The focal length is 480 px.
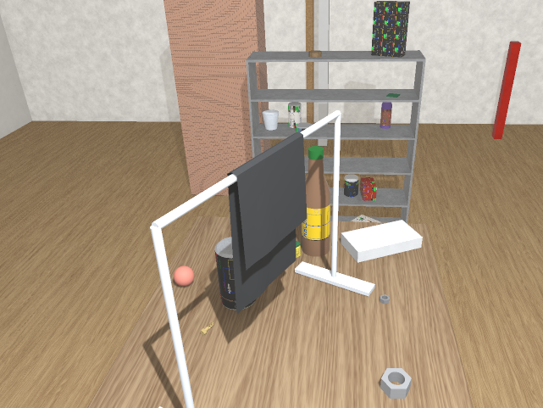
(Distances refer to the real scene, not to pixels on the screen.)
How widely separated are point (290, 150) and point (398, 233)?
465mm

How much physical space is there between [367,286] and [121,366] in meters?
0.451

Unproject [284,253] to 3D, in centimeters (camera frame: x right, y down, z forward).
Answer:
(2.0, 7.7, 74.8)

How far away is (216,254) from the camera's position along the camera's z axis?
0.828 metres

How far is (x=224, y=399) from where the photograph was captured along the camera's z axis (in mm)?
692

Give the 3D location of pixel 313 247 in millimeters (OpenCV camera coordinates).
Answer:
(87, 91, 1000)

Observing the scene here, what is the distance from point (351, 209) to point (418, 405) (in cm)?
217.8

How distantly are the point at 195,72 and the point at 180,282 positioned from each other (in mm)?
2009

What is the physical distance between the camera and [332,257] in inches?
35.58

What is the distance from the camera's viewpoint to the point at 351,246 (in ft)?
3.263

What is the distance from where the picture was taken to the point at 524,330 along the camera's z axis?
1.861 meters

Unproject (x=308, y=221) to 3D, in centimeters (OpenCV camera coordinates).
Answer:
(7.6, 3.6, 97.6)

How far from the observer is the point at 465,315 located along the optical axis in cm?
195.8

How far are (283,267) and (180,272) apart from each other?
0.255 m

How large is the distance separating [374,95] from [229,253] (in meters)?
1.671

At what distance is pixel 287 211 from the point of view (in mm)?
682

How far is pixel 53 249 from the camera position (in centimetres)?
257.0

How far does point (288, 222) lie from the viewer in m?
0.692
